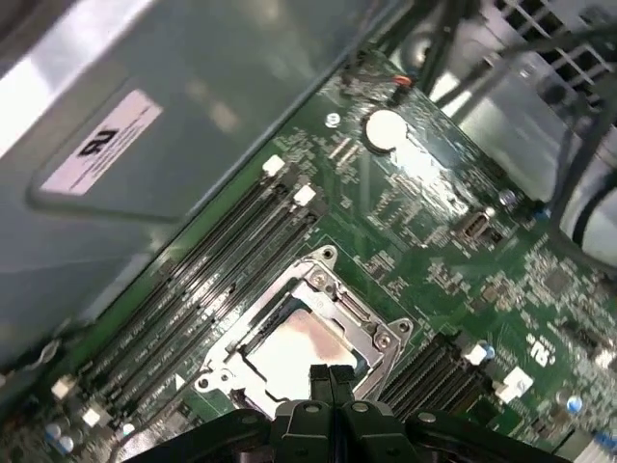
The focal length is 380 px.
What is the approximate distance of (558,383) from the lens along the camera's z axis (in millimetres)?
205

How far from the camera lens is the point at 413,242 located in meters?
0.202

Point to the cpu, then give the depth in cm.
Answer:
(289, 350), 19.3 cm

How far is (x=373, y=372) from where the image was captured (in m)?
0.201

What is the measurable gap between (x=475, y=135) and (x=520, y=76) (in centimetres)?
4.2

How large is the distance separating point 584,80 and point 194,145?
0.204 meters

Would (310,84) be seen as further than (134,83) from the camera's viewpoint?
Yes

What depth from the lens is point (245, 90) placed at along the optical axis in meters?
0.129

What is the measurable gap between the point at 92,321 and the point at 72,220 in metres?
0.116

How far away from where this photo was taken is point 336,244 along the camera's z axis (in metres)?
0.201

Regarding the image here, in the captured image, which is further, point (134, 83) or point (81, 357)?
point (81, 357)

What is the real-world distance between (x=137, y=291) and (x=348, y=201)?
0.119 meters

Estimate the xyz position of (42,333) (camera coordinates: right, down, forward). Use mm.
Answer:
(-115, 43, 165)

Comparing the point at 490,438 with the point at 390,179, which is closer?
the point at 490,438

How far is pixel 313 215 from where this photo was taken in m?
0.197

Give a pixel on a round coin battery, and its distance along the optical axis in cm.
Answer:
(385, 128), 19.5 cm

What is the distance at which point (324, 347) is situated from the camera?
7.61 inches

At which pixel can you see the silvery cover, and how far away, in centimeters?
(333,290), 19.8 centimeters

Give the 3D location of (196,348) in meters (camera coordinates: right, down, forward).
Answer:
(-0.057, 0.059, 0.199)

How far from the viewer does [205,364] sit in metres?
0.198
